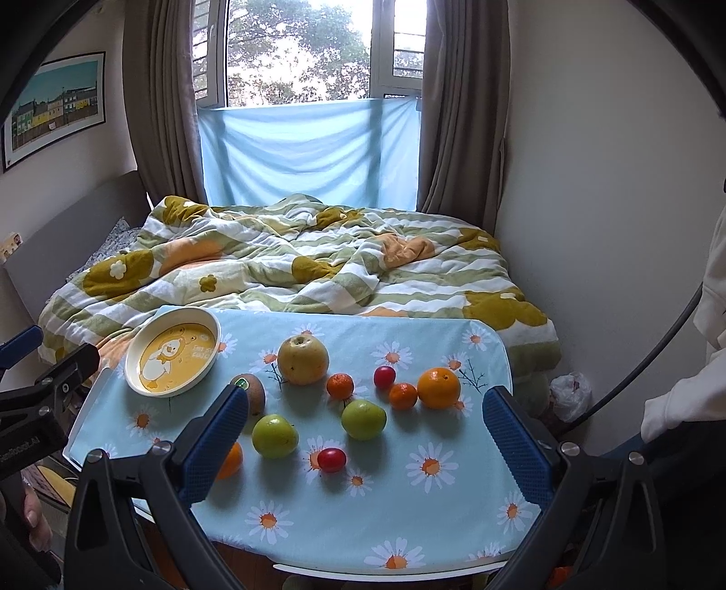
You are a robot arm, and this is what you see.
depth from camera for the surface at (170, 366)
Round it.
0.38 m.
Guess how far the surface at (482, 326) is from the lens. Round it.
0.48 m.
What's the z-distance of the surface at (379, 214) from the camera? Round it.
1.29 m.
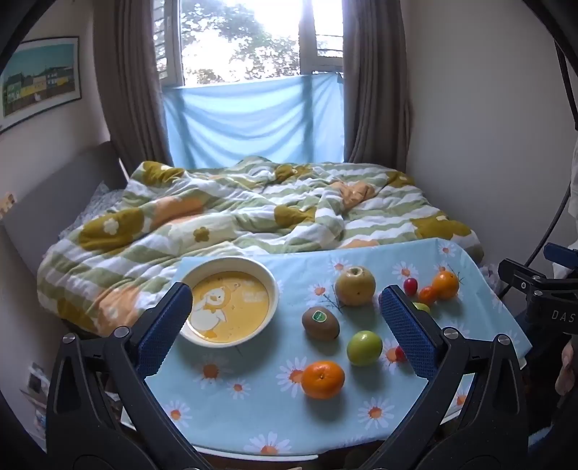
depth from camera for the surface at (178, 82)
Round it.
1.23 m.
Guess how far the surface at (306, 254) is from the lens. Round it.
0.49 m.
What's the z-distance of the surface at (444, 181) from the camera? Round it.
0.98 m.
